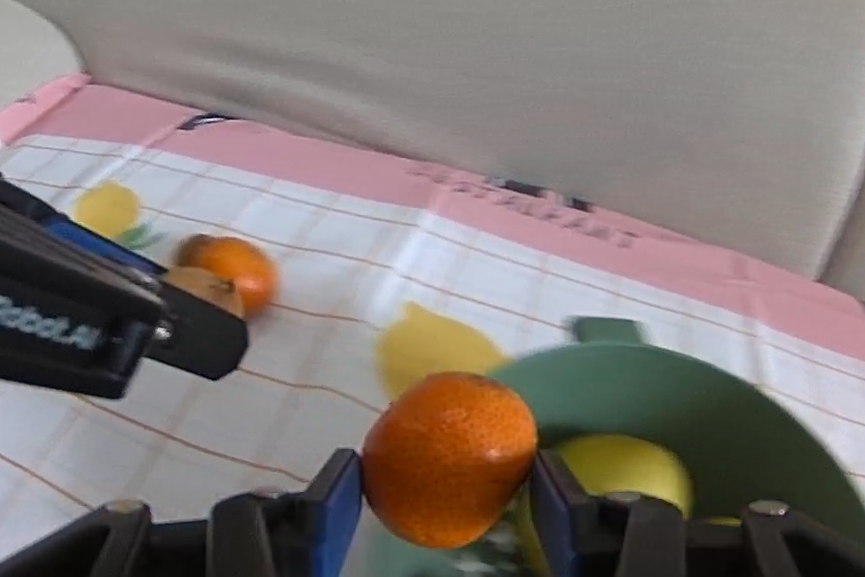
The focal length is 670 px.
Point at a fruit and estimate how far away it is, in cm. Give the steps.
Pixel: (448, 454)
Opposite edges: (397, 534), (493, 380)
Apparent size = √((493 − 397)² + (534 − 380)²) = 181 px
Real size ≈ 3.9 cm
Distance from the camera = focal length × real size / apparent size = 670 × 3.9 / 181 = 14.4 cm
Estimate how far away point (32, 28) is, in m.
0.56
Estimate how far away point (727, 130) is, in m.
0.49
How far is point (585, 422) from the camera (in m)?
0.28
